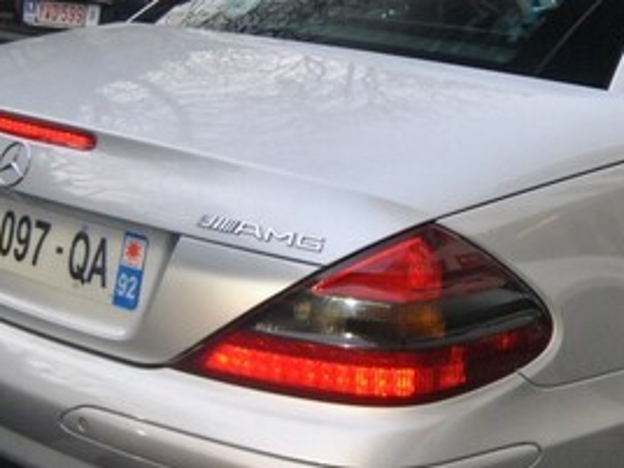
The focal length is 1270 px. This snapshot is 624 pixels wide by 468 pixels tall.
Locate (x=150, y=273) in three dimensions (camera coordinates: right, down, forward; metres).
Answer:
(-0.28, 0.07, 2.25)

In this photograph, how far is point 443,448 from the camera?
205 centimetres

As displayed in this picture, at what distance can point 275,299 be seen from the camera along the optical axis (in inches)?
82.8

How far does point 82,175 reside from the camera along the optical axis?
2.35 meters

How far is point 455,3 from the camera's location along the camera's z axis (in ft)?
10.0

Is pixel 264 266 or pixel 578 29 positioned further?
pixel 578 29

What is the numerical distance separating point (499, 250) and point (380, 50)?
0.94 m

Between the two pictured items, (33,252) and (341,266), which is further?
(33,252)

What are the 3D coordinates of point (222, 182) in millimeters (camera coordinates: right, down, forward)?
(-150, -87, 2182)

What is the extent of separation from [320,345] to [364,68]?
827 mm

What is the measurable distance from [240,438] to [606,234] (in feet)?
2.47

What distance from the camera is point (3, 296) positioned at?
8.22ft

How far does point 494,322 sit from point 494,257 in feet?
0.36

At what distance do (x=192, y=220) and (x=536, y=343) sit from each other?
62cm

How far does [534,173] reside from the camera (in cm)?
222

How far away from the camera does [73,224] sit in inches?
93.6

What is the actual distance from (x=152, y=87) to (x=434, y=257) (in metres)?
0.85

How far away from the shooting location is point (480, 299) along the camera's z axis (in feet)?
6.85

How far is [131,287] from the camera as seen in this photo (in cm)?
228

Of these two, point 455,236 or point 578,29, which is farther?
point 578,29

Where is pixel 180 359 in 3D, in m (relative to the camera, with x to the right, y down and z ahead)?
(-0.22, 0.22, 2.21)
